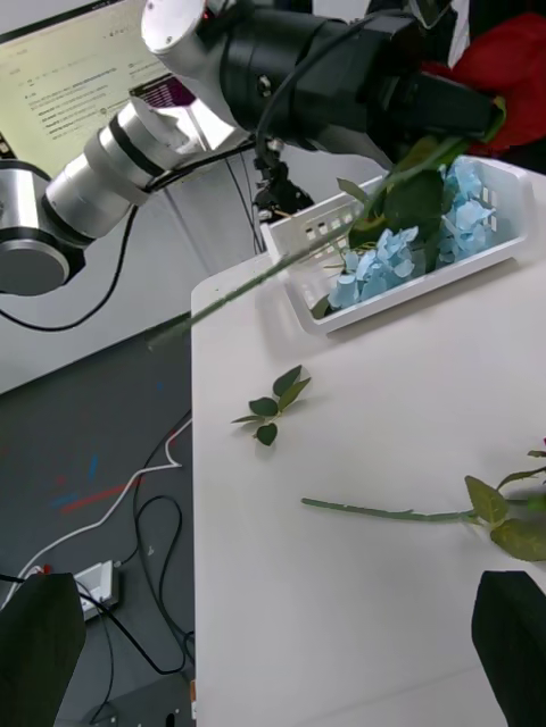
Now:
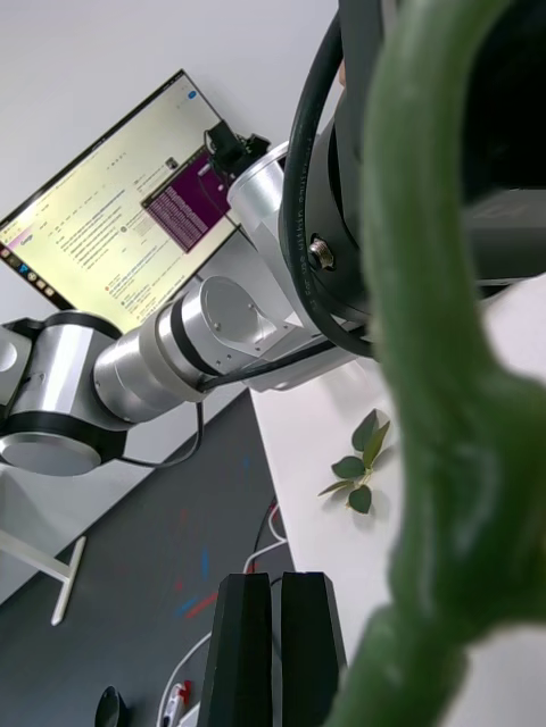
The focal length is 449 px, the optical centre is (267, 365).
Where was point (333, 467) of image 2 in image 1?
[251, 403]
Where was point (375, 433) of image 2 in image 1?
[295, 384]
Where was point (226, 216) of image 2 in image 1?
hidden
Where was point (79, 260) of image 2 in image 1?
[45, 126]
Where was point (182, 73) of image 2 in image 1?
out of view
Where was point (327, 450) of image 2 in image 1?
[249, 387]
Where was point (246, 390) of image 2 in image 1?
[178, 317]
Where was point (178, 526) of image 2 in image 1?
[74, 426]
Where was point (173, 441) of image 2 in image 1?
[91, 344]
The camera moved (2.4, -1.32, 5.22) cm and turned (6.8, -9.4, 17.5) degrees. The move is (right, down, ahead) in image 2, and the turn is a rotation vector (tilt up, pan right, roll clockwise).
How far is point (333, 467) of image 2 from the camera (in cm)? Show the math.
In image 1: (251, 403)
Lens distortion: small
With the camera's turn undone = (251, 403) rotated by (-6.8, 9.4, -17.5) degrees = (345, 449)
Shift in y = 449 - 467 = -18 px
Pixels from centre = 449 - 365 = 84 px
Depth = (focal length * move down - pixels from centre * move ahead) / shift = (449 * (-1.32) - 84 * 5.22) / (-18) = (-592.68 - 438.48) / (-18) = -1031.16 / (-18) = 57.3 cm
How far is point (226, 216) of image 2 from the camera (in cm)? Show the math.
In image 1: hidden, so can't triangulate
Estimated depth ~ 205.4 cm
